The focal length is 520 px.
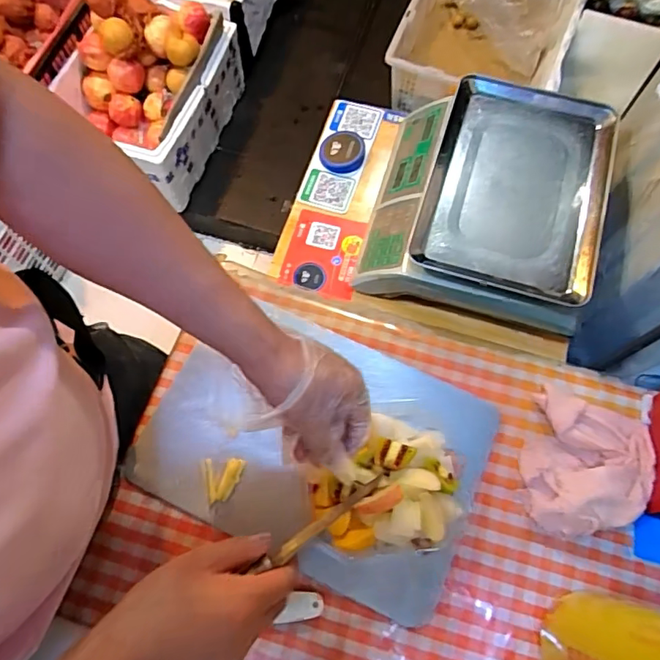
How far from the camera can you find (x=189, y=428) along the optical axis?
56.2 centimetres

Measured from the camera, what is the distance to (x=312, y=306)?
0.622 m

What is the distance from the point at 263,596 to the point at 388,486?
16.3 cm

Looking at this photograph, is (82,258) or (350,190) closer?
(82,258)

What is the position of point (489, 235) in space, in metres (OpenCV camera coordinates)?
(0.225, -0.134, 0.734)

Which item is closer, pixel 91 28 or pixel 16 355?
pixel 16 355

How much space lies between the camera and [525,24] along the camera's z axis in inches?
52.02

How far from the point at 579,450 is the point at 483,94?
1.815 feet

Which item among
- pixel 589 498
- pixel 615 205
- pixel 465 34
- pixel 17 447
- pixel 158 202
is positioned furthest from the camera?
pixel 465 34

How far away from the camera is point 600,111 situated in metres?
0.779

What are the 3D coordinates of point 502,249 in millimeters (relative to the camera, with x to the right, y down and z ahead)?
(240, -112, 724)

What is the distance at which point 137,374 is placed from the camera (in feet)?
2.026

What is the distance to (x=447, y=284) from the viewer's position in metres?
0.716

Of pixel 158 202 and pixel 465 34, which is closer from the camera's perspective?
pixel 158 202

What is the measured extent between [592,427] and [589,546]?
0.393ft

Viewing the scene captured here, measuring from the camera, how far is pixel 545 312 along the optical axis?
0.708 meters

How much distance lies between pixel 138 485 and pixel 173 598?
0.211 m

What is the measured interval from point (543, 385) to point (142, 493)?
1.456 ft

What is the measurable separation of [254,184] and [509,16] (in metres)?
0.833

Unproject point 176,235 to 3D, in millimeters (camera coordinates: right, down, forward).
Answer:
(-109, -67, 369)

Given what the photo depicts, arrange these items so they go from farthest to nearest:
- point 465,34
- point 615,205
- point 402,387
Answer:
point 465,34
point 615,205
point 402,387

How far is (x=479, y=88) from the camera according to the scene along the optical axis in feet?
2.629

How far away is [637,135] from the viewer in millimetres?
779
